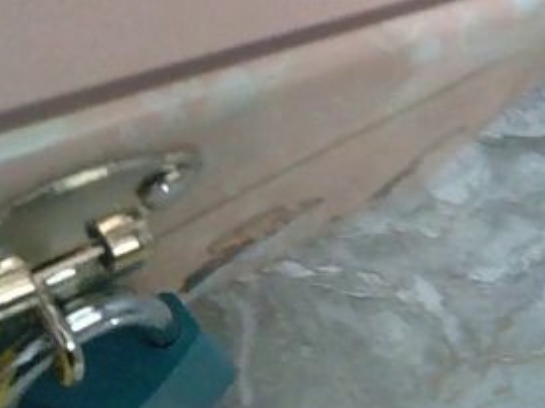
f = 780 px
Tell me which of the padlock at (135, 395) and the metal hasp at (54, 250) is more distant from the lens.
padlock
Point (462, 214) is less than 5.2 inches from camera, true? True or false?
false
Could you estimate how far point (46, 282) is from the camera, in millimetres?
73
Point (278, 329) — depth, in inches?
5.9
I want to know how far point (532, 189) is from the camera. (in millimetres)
197
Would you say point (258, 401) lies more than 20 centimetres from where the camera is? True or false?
false
